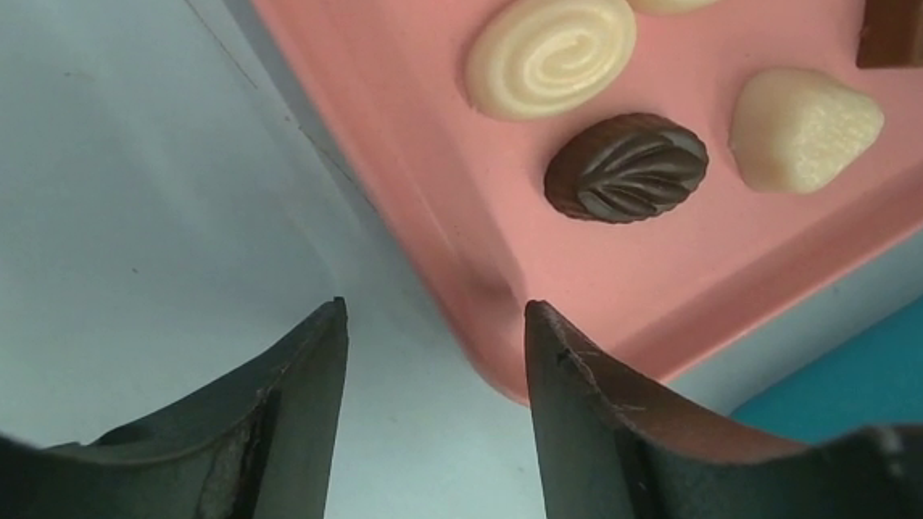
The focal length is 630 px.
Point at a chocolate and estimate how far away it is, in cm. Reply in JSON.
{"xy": [633, 166], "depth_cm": 14.0}
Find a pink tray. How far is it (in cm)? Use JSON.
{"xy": [372, 18], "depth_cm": 13.3}
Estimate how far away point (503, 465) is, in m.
0.174
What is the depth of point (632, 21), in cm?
13.6
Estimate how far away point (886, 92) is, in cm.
16.2
